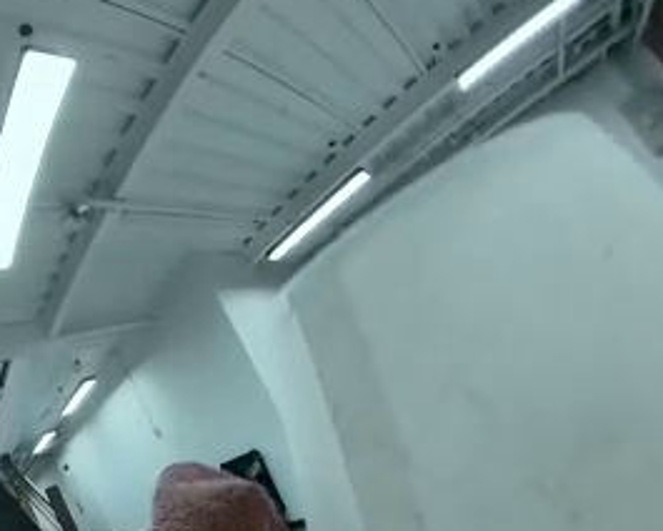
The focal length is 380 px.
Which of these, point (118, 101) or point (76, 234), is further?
point (76, 234)

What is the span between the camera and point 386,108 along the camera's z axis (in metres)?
3.502

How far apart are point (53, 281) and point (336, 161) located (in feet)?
8.778

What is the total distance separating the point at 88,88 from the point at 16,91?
2.170ft

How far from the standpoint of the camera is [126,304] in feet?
11.240

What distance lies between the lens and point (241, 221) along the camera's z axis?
11.953 ft

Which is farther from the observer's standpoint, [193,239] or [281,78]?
[193,239]

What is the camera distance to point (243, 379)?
3204 millimetres

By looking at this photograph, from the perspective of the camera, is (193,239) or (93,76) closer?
(93,76)

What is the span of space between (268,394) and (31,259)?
2.206m

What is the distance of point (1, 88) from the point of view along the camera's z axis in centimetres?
132.1

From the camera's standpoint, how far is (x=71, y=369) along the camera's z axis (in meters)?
3.639

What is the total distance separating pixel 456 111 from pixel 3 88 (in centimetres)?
386.8

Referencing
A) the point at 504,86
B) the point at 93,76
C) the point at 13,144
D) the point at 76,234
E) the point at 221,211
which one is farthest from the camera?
the point at 504,86

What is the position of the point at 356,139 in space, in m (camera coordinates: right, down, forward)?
(0.243, -1.129, 3.610)

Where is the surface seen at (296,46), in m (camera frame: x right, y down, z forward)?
(-0.151, -1.355, 2.366)

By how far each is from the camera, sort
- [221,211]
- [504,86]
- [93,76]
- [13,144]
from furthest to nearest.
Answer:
[504,86], [221,211], [93,76], [13,144]

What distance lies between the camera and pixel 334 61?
2670 mm

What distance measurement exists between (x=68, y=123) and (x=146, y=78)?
46.7 centimetres

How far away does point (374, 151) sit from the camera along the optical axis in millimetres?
3562

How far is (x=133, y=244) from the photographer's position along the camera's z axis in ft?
9.255

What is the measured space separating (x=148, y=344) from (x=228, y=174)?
81.50 inches

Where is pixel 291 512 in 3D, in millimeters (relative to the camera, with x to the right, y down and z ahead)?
(-259, 2185, 2933)
